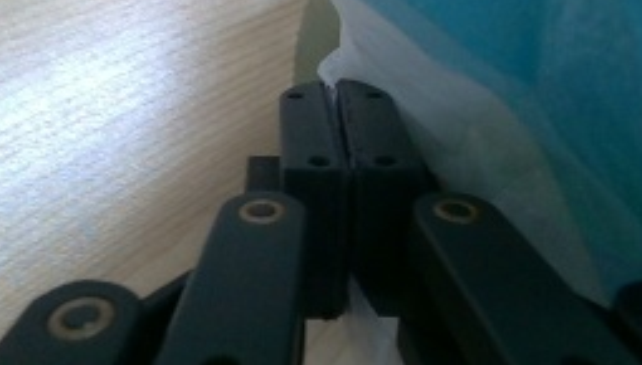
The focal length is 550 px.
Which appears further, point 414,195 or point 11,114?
point 11,114

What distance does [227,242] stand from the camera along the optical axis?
0.069 m

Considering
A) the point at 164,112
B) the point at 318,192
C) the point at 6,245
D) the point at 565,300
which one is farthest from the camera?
the point at 164,112

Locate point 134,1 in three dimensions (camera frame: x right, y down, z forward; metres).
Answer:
(-0.050, -0.049, 0.142)

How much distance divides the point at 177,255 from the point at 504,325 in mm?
95

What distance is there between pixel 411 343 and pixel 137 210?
7.9 cm

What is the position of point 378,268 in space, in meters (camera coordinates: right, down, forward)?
(0.009, 0.014, 0.090)

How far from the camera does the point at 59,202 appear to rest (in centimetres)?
12.6

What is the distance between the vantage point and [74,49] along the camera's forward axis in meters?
0.133

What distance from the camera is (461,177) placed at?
0.097 metres

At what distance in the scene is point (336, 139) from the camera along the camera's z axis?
0.095 metres

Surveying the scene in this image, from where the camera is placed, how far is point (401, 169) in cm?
8.5

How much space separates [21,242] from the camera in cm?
12.1

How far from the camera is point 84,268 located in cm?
12.6

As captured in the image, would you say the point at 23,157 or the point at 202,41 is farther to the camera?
the point at 202,41

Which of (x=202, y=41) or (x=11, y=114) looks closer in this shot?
(x=11, y=114)

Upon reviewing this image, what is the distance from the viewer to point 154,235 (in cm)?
13.4

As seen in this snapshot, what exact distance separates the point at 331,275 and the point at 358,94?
3.9 cm

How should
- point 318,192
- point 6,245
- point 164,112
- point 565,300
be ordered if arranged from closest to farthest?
point 565,300 → point 318,192 → point 6,245 → point 164,112

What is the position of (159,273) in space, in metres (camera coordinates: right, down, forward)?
(-0.039, 0.022, 0.133)

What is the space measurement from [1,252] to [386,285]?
86 mm

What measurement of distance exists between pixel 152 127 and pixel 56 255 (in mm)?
38

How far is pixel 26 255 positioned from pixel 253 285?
0.083m
